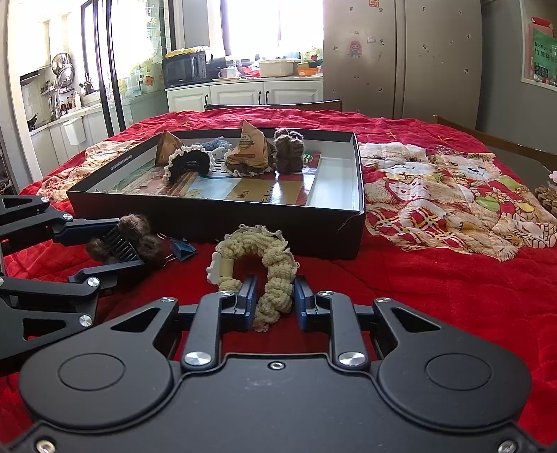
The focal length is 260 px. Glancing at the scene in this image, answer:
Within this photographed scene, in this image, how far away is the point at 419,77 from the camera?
1.07m

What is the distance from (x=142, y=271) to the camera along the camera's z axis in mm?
175

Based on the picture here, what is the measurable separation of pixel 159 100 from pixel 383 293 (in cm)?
243.9

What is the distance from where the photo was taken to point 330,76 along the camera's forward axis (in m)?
1.23

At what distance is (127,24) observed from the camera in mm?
1414

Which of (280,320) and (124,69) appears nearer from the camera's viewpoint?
(280,320)

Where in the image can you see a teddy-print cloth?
(454, 194)

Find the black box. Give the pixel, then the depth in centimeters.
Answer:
[214, 212], 19.5 centimeters

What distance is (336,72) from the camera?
3.970ft

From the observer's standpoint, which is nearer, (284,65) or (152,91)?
(284,65)

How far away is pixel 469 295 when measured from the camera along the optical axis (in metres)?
0.15

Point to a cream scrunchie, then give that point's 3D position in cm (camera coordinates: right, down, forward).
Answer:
(274, 257), at (-0.2, 1.7, 14.2)

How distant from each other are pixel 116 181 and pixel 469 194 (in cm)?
47.1

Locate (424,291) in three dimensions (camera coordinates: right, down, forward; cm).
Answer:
(10.1, 4.5, 15.9)

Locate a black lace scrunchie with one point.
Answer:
[188,162]

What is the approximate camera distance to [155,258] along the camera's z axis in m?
0.18

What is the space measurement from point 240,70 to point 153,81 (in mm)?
820

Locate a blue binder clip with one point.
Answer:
[183, 250]

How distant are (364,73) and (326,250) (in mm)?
1344

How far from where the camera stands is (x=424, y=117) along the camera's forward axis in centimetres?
118.3

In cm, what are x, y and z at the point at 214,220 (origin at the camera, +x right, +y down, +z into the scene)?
(-5.0, -0.4, 20.0)

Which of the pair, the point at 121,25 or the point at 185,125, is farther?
the point at 121,25
